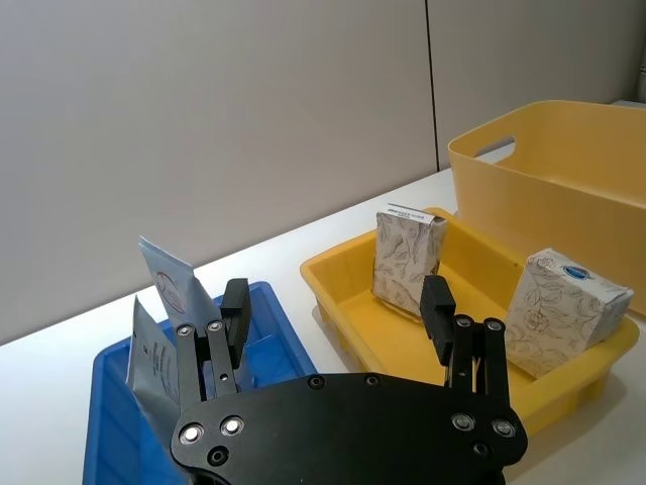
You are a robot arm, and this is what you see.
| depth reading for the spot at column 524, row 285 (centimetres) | 31 |
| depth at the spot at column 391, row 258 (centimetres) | 41 |
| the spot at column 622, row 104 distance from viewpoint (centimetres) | 80 |
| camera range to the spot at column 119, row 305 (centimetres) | 54 |
